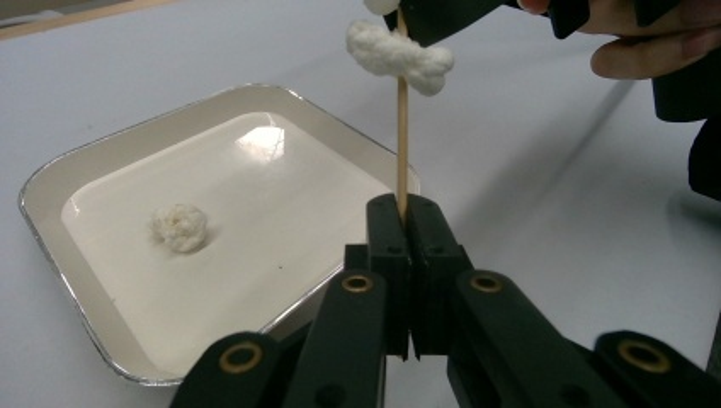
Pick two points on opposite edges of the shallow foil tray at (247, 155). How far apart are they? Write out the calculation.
Actual span ≈ 15.2 cm
Opposite edges: (71, 292), (382, 146)
Span in pixels = √((382 − 71)² + (292 − 146)²) = 344 px
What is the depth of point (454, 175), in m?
0.217
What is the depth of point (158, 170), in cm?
20.7
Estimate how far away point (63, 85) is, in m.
0.268
